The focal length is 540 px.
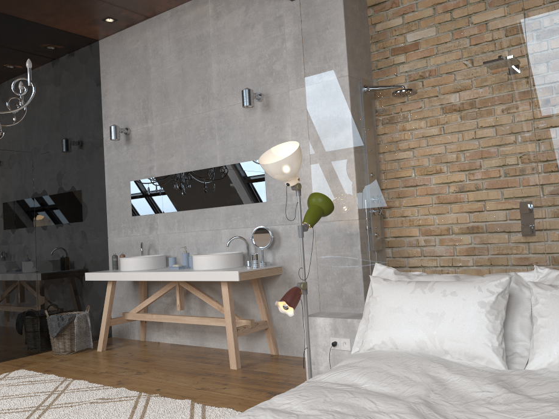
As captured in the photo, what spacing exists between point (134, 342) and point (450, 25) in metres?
4.32

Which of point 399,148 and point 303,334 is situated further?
point 303,334

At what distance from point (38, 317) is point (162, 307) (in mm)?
1195

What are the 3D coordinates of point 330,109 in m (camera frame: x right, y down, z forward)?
(0.34, -0.66, 3.54)

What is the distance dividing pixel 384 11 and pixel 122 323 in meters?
4.28

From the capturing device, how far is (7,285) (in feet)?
16.7

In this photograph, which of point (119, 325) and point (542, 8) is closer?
point (542, 8)

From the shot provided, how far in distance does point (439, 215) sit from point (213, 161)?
99.7 inches

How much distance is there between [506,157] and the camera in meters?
2.88

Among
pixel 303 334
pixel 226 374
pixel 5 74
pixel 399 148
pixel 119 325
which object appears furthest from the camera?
pixel 119 325

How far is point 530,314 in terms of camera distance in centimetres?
252

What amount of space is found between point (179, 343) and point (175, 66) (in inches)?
109

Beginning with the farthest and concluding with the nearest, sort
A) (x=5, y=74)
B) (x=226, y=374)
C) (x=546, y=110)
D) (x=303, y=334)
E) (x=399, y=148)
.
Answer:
(x=5, y=74), (x=303, y=334), (x=226, y=374), (x=399, y=148), (x=546, y=110)

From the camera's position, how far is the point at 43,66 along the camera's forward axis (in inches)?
219

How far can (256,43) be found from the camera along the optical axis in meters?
4.73

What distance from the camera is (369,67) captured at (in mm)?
3367

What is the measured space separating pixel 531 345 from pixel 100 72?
17.6 feet

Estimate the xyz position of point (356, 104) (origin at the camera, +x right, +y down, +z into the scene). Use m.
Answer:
(0.50, -0.67, 3.42)

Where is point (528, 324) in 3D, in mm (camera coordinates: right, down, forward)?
(1163, 538, 2503)

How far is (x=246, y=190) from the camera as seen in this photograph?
4797 millimetres

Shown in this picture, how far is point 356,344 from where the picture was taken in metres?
2.89

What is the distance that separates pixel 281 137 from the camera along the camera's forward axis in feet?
15.0

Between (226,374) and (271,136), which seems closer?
(226,374)
